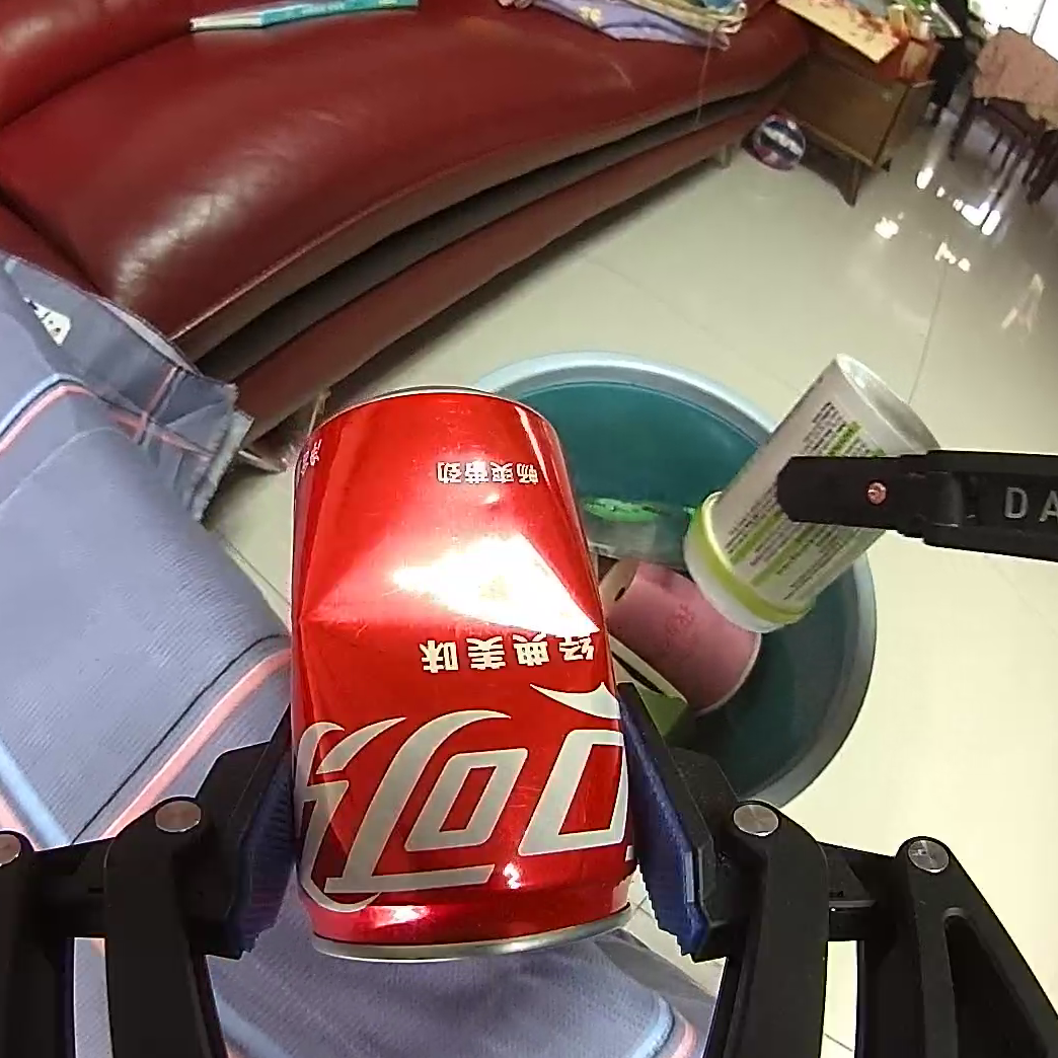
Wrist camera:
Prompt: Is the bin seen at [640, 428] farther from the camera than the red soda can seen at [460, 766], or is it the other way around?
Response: The bin

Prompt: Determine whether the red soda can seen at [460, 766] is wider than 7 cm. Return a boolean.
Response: False

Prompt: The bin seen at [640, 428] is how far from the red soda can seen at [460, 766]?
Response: 28.8 cm

